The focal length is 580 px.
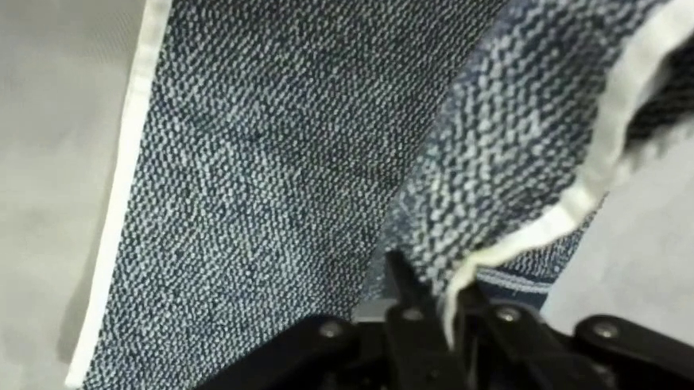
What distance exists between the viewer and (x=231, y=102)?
0.237 meters

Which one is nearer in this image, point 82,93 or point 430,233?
point 430,233

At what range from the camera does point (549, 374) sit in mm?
99

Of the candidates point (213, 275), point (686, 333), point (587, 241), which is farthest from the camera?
point (686, 333)

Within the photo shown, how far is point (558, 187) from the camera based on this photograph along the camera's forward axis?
15.6cm

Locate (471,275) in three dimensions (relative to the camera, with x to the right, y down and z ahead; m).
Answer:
(0.032, 0.021, 0.152)

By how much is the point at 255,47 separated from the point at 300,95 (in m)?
0.027

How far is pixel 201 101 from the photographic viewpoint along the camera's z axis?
0.234m

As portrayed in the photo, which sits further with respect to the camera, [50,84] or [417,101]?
[417,101]

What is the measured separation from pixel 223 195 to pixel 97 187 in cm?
5.3

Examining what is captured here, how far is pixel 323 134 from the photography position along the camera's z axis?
10.08 inches

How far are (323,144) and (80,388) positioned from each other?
0.154 m

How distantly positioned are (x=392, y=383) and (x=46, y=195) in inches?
7.60

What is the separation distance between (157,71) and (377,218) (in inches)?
4.63

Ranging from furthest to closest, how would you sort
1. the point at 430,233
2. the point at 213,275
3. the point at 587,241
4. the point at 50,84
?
the point at 587,241, the point at 213,275, the point at 50,84, the point at 430,233

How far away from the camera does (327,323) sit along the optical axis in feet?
0.392

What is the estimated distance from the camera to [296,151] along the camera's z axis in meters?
0.254

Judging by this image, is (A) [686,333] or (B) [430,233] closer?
(B) [430,233]

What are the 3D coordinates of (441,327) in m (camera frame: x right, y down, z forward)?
(0.020, 0.028, 0.123)

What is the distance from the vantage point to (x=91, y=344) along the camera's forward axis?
25.0 centimetres

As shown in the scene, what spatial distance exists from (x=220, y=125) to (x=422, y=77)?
0.299ft

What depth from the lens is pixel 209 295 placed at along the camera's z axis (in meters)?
0.265

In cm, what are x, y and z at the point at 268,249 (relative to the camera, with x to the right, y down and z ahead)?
(-3.6, 2.5, 26.7)
